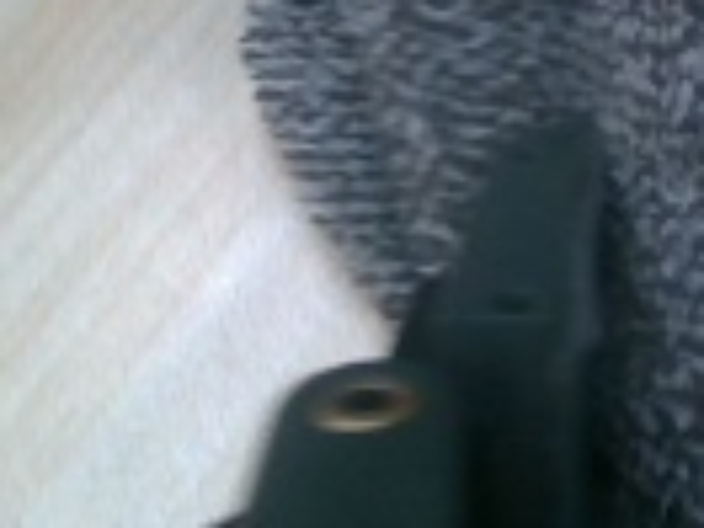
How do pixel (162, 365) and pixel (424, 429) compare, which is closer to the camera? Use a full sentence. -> Measured from the camera, the closer of pixel (162, 365) and pixel (424, 429) is pixel (424, 429).
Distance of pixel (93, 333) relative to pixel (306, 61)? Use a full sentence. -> From pixel (306, 61) to pixel (93, 333) it is 4 centimetres.
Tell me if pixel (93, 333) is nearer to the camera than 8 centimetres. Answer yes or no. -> No.
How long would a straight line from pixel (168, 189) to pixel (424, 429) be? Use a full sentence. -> As the crow flies, pixel (168, 189) to pixel (424, 429) is 7 centimetres.
